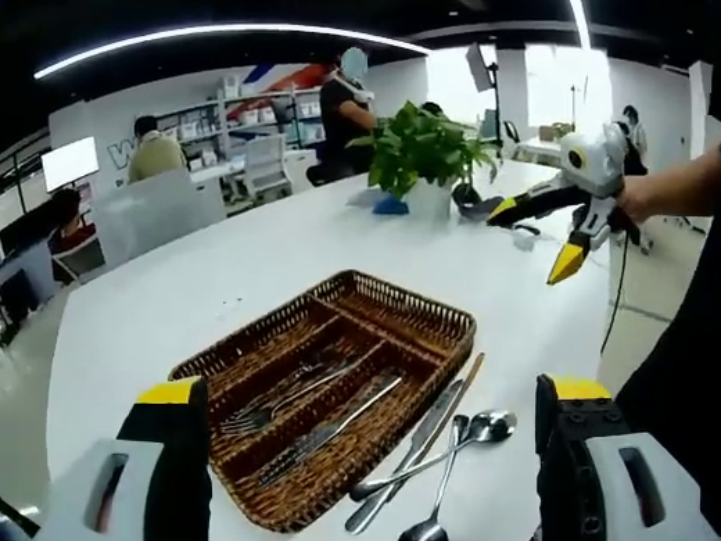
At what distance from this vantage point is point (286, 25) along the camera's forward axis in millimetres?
3020

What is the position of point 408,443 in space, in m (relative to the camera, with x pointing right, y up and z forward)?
(0.052, -0.190, 0.279)

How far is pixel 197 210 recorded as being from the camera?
3.427 feet

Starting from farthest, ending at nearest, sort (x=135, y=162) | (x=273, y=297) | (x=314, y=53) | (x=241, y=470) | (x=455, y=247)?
(x=314, y=53) → (x=135, y=162) → (x=455, y=247) → (x=273, y=297) → (x=241, y=470)

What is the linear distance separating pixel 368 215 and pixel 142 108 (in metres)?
4.752

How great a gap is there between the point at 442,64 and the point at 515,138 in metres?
2.714

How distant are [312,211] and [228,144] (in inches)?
165.25

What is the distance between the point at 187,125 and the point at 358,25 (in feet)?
10.841

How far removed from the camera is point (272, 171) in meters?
2.682

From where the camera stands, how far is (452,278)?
552 mm

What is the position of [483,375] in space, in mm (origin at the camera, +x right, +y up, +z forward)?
(160, -139, 344)

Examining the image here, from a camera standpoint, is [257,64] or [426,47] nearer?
[257,64]

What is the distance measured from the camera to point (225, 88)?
3809mm

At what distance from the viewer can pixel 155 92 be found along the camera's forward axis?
315.5cm

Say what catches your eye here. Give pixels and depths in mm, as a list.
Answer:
- brown wicker cutlery basket (456, 326): 390 mm
- white table (237, 276): 637 mm
- potted green plant (424, 151): 689 mm
- knife (430, 432): 284 mm

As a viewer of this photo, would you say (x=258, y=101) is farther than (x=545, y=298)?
Yes

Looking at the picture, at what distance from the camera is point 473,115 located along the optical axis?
14.434 ft

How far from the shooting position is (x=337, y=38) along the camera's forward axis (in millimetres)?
4034
